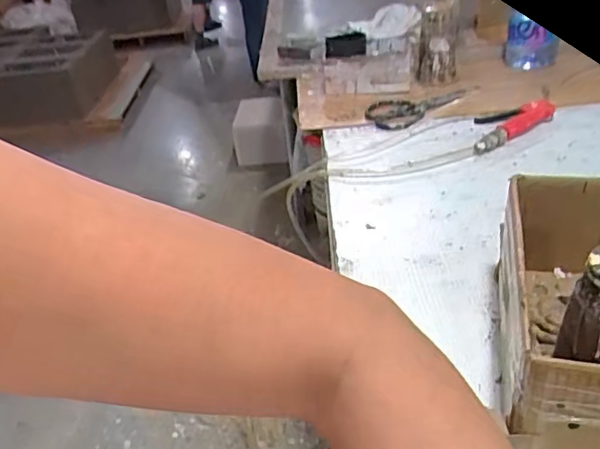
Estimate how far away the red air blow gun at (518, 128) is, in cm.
90.2
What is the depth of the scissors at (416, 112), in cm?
100.5
